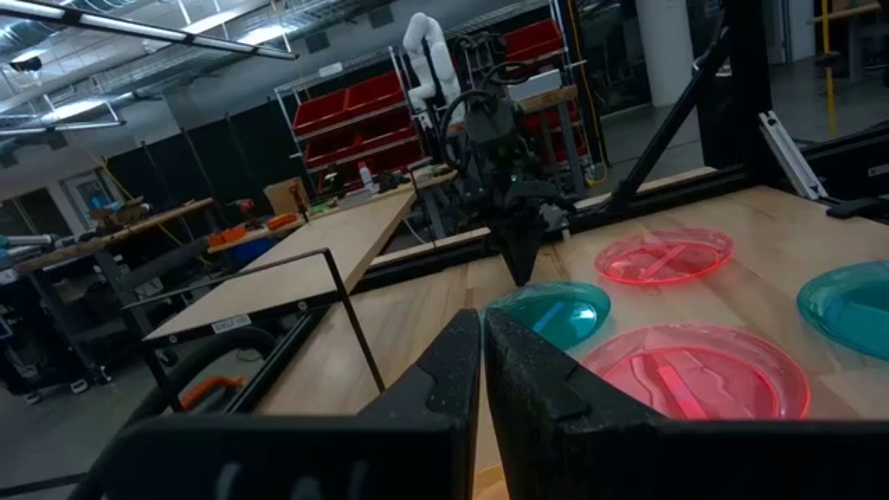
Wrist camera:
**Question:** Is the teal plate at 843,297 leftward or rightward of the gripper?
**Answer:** Right!

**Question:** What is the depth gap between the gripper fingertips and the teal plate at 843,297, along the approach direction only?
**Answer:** Roughly 24.7 cm ahead of the tips.

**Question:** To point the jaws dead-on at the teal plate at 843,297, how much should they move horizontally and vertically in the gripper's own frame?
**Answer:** Shift 32.5 cm right and 10.7 cm down.

